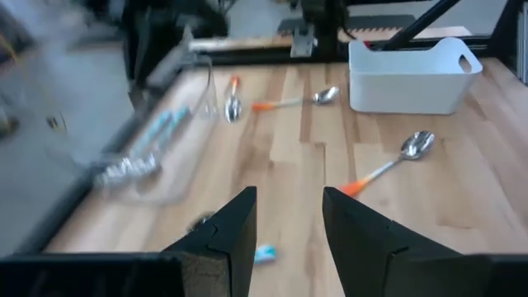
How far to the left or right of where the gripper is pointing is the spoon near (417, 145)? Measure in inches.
right 8.3
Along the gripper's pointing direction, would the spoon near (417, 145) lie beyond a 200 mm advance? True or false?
true
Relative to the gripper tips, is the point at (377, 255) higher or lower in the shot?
lower
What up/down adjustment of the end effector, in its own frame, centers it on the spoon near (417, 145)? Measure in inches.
down 2.8
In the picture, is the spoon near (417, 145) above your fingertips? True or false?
true
